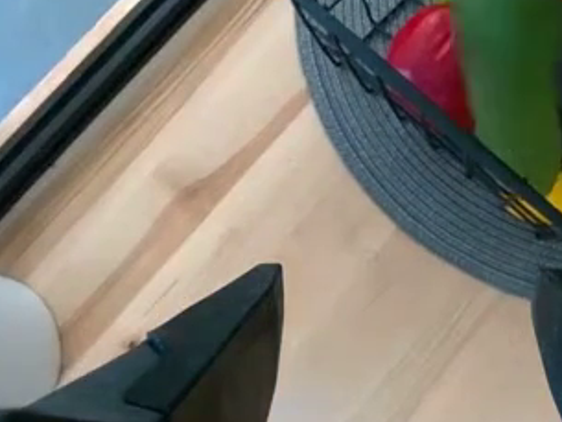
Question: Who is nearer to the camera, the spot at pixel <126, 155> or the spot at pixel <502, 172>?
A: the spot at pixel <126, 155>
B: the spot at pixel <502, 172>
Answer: B

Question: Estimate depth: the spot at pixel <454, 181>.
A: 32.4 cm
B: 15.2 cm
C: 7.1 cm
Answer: A

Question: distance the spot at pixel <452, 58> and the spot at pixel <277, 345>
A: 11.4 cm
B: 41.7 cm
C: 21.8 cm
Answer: C

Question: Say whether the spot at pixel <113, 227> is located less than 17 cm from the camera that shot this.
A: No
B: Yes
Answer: A

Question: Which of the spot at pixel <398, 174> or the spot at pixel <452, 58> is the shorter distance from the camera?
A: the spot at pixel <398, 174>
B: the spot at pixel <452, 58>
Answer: B

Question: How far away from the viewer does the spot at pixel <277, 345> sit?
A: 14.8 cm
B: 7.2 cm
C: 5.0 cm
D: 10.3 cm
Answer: D

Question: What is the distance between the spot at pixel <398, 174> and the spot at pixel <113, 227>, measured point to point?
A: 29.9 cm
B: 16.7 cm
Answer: B

